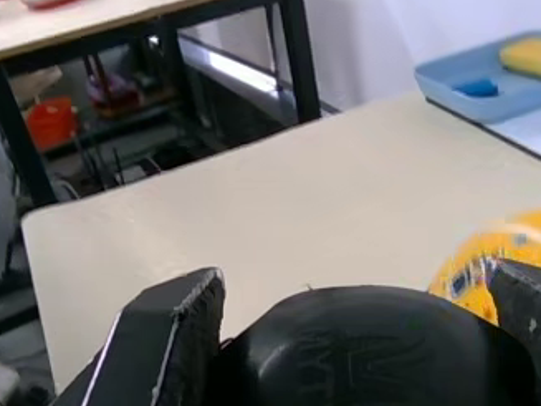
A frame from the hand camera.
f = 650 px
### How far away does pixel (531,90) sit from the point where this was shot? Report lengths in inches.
That's 30.9 in.

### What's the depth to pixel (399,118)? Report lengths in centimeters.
About 86.0 cm from the camera.

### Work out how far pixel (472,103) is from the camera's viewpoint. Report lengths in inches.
The depth is 31.2 in.

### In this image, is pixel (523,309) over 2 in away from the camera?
yes

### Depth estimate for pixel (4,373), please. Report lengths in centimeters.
33.6 cm, roughly.

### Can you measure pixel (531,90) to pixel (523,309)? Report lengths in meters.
Straight line: 0.772 m.

